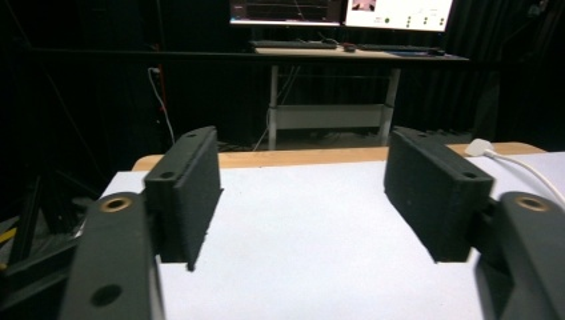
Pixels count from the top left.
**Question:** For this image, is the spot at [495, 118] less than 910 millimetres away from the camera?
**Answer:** No.

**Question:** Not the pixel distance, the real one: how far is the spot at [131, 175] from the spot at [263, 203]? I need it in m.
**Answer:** ~0.205 metres.

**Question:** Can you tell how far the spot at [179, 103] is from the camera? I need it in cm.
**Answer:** ~206.8 centimetres.

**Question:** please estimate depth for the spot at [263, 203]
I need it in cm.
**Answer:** ~36.0 centimetres.

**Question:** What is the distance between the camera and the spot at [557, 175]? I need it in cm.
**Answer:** ~46.0 centimetres.

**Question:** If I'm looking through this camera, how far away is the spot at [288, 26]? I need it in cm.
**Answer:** ~164.8 centimetres.

